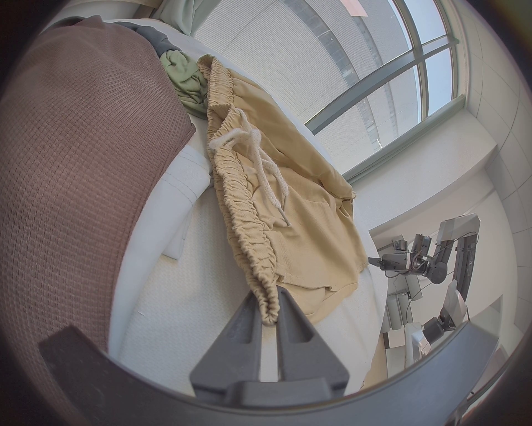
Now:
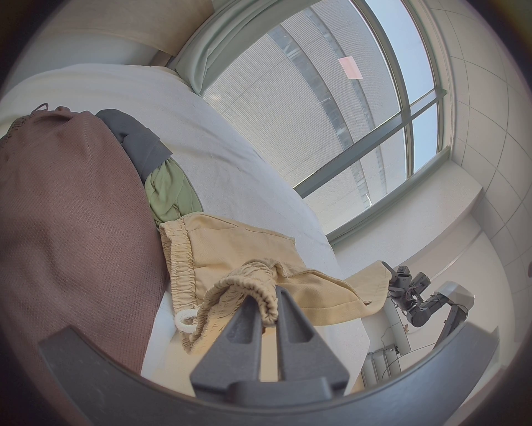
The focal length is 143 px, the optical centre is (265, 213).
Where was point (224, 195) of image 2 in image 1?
hidden
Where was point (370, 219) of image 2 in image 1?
[384, 160]
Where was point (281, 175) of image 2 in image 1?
[289, 110]
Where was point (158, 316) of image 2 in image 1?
[176, 160]
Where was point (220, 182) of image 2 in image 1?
hidden
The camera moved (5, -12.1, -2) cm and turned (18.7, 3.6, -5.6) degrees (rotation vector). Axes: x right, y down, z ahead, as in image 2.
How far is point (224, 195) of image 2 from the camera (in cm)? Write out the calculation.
In image 1: hidden, so can't triangulate
Estimated depth: about 34.6 cm
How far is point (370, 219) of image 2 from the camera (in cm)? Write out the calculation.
In image 1: (384, 160)
Lens distortion: too large to triangulate
Estimated depth: about 178.5 cm
